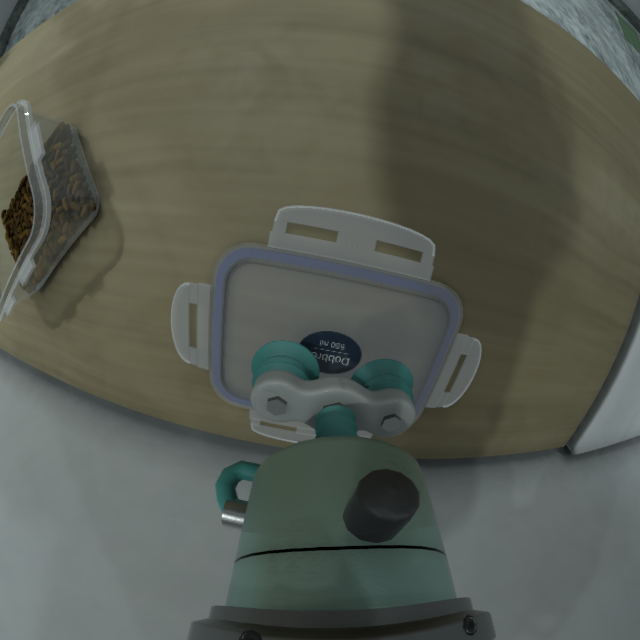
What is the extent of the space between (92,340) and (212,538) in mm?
166

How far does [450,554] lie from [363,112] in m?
0.272

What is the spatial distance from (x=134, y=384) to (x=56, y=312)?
0.096m

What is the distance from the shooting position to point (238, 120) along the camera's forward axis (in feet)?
0.362

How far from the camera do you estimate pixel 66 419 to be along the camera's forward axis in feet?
0.533

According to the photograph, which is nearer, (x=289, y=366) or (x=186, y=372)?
(x=289, y=366)

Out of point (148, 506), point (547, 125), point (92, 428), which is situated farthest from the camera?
point (92, 428)

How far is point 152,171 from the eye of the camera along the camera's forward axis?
119 millimetres

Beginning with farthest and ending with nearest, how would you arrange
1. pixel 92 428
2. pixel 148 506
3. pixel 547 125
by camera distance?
pixel 92 428, pixel 148 506, pixel 547 125

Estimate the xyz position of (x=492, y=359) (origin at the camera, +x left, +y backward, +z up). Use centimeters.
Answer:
(-11.5, -15.8, -2.6)

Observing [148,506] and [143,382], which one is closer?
[148,506]

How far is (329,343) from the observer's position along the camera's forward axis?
150 mm

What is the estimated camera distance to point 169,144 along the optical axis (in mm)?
114

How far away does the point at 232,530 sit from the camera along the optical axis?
0.434 feet

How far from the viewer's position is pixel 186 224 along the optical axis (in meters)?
0.131

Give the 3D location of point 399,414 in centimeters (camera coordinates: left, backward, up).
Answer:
(-3.3, -10.7, -3.9)

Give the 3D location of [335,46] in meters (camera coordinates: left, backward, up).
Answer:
(-0.008, -0.093, 0.142)

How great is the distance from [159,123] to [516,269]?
0.225 metres

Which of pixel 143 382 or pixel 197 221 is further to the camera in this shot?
pixel 143 382

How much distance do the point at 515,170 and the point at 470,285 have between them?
7.5 centimetres

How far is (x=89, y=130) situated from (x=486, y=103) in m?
0.244

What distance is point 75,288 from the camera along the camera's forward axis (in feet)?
0.478

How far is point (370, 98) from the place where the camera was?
0.105 metres
